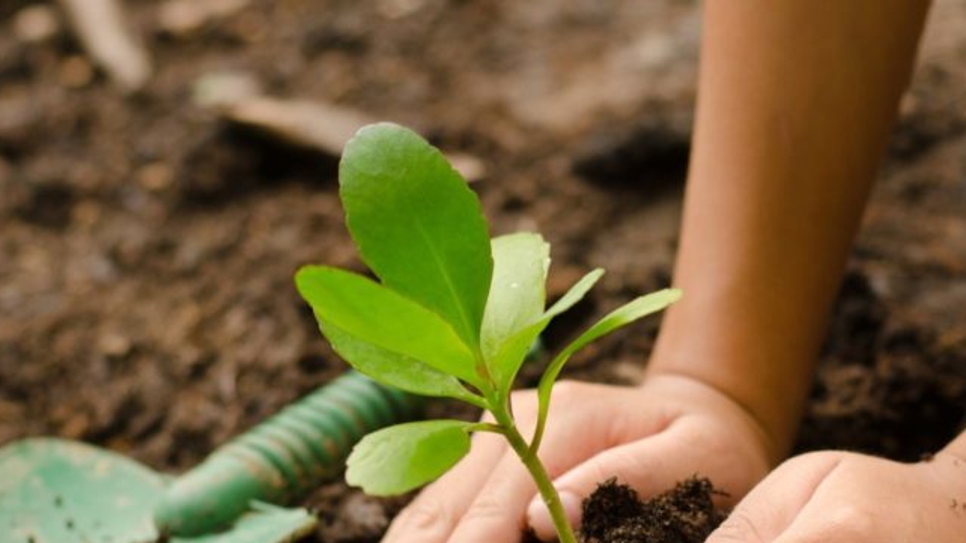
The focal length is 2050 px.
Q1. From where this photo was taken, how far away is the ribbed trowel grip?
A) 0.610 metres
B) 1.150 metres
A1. A) 0.610 metres

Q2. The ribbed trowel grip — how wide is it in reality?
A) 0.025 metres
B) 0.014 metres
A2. A) 0.025 metres

